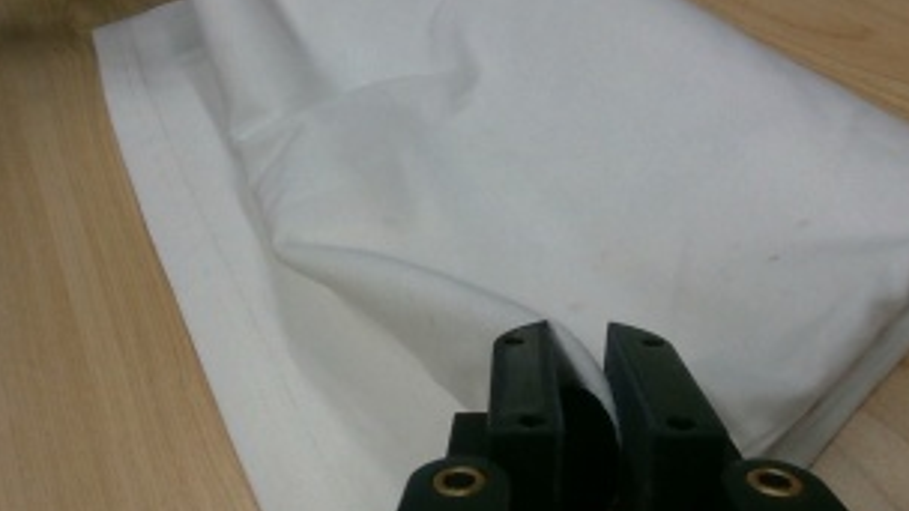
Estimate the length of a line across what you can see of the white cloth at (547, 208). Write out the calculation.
True span: about 21.7 cm
Edge pixels: (179, 296), (900, 125)
Span in pixels = sqrt((900 - 179)^2 + (296 - 125)^2) = 741 px
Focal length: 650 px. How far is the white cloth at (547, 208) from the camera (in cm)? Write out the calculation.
Depth = focal length * true span / span in pixels = 650 * 21.7 / 741 = 19.0 cm
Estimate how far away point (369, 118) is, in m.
0.21
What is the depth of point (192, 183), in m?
0.24
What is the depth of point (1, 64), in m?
0.33
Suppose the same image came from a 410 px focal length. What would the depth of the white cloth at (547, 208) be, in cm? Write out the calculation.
Depth = focal length * true span / span in pixels = 410 * 21.7 / 741 = 12.0 cm
